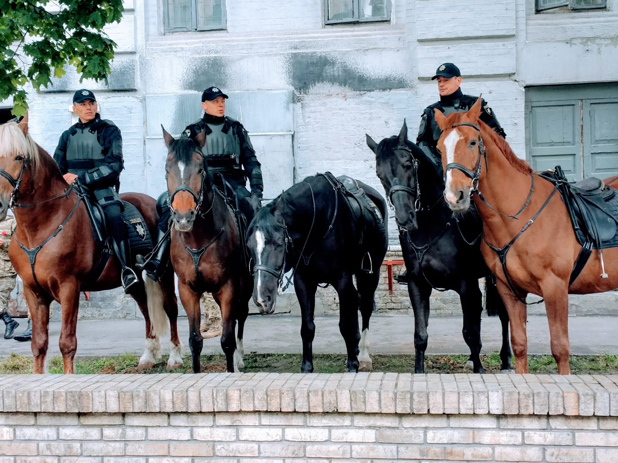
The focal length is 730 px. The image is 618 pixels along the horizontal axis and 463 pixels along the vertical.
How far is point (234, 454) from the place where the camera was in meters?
3.59

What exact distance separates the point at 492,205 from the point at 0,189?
12.9ft

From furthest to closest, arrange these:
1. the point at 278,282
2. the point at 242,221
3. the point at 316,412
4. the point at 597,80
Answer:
the point at 597,80 > the point at 242,221 > the point at 278,282 > the point at 316,412

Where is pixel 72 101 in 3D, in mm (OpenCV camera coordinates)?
(-2830, -1565, 8727)

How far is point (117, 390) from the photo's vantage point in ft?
12.0

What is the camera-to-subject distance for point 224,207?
6.69 m

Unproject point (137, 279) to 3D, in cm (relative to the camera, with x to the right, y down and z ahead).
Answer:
(-172, 48, 729)

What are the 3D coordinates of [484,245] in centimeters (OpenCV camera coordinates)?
(139, 11, 582)

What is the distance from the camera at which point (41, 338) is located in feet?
21.3

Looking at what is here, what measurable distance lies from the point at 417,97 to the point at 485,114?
484 cm

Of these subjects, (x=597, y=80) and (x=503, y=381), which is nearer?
(x=503, y=381)

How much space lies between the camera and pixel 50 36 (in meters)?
7.08

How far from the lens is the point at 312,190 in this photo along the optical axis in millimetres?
6446

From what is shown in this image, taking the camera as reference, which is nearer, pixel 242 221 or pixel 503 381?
pixel 503 381

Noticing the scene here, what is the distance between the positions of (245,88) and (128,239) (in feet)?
15.9

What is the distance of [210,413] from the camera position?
11.8ft

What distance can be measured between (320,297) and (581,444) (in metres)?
8.14

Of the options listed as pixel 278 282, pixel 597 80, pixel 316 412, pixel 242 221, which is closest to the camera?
pixel 316 412

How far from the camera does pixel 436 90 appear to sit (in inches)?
442

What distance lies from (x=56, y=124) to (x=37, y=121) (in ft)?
1.09

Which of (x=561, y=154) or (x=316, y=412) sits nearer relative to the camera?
(x=316, y=412)

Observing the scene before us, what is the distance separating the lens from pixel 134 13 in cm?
1164

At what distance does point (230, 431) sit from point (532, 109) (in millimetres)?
9075
